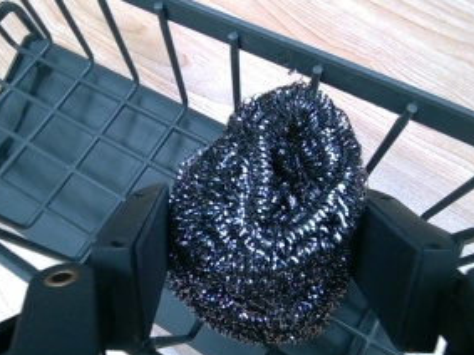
Suppose the photo fades out column by column, beginning on the left. Is the basket at (74, 138) gone before the middle of the picture?
(A) yes
(B) no

(A)

Measuring sideways from the basket at (74, 138), which edge of the frame, right or left, could a ruler reach in the shortest distance?
(A) left
(B) right

(A)

